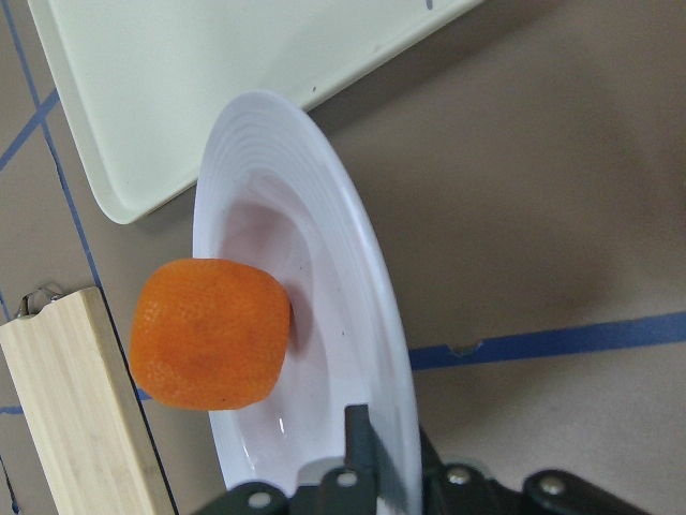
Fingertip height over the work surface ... 6.2 cm
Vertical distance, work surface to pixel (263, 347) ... 4.5 cm
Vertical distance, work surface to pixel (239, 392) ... 5.5 cm
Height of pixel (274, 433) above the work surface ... 2.9 cm
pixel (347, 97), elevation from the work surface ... 0.0 cm
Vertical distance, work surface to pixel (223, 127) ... 4.2 cm
